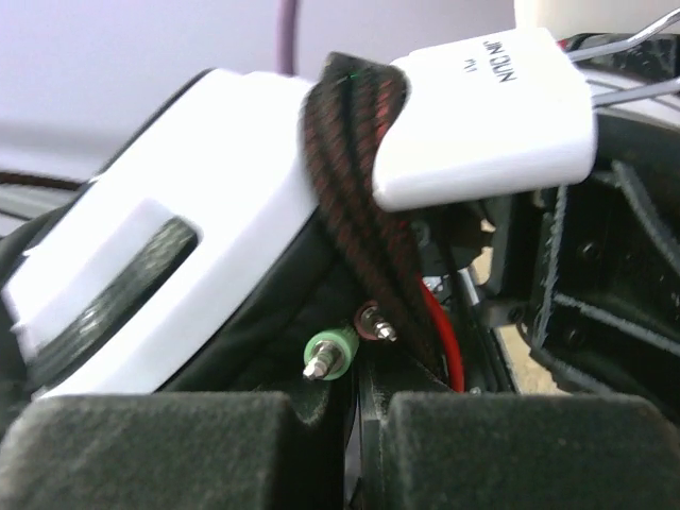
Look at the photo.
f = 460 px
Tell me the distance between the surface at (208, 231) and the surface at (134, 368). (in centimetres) 2.9 centimetres
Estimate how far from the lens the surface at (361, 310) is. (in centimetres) 9.9 centimetres or so.
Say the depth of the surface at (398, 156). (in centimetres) The surface at (398, 156) sits about 8.6 centimetres away.
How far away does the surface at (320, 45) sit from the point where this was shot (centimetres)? That's 60.9 centimetres.
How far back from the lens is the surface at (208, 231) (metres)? Depth: 0.087 metres.
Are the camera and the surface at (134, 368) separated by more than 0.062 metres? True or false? true
